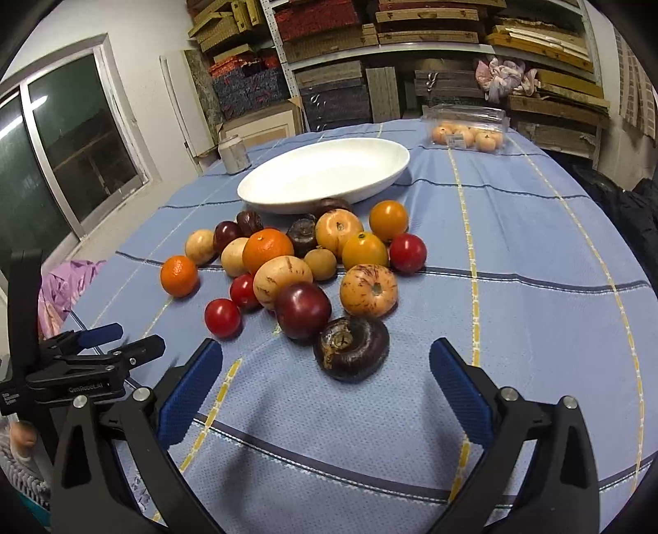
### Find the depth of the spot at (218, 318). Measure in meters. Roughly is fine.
~0.18 m.

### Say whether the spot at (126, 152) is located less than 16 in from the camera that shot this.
No.

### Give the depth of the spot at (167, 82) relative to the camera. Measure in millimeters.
~1019 mm.

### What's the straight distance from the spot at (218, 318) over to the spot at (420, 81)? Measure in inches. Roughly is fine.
~56 in.

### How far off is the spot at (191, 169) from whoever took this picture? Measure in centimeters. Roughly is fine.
~139 cm.

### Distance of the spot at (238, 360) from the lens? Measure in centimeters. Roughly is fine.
~18 cm.

